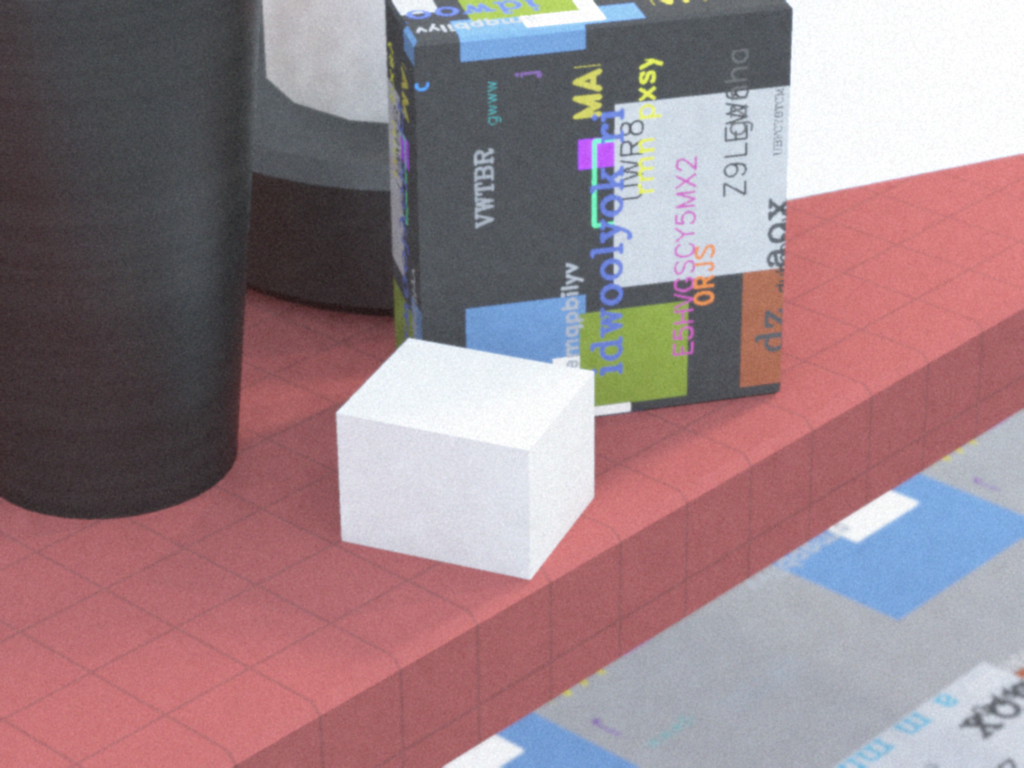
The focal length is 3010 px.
depth of the box at column 595, row 188
(a) 574 mm
(b) 1088 mm
Answer: a
I want to know how far the block at column 466, row 457 is from the camera.
(a) 1614 mm
(b) 310 mm
(c) 537 mm
(d) 931 mm
Answer: c
What's the length of the vector from the box at column 595, row 188 to the block at column 466, row 457?
(a) 67 mm
(b) 118 mm
Answer: a
How far is the surface at column 633, row 497 to the surface at column 427, row 345?
(a) 29 mm
(b) 48 mm
Answer: b
Along the viewing direction, how far away is the surface at column 553, row 689?
(a) 271 mm
(b) 132 mm
(c) 558 mm
Answer: c
